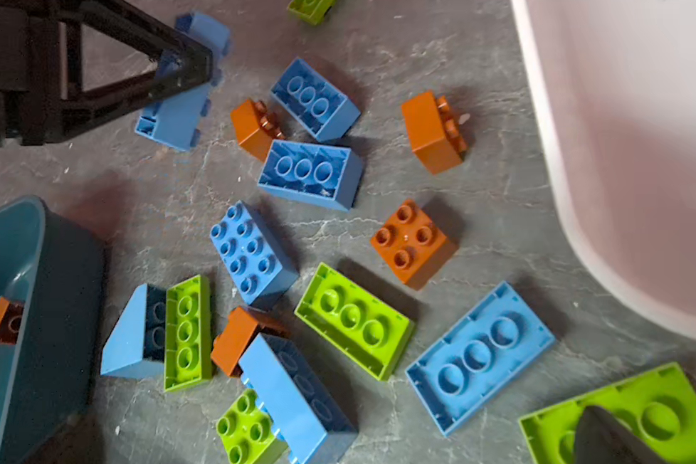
**If this photo were printed on clear film and viewed from the back, would the blue brick seen at [502, 336] be on the right or left of the green brick seen at [364, 328]?**
Left.

**A curtain drawn sideways across the camera's view hides the blue brick seen at [502, 336] sooner than the green brick seen at [364, 328]. Was it drawn from the left or right?**
Right.

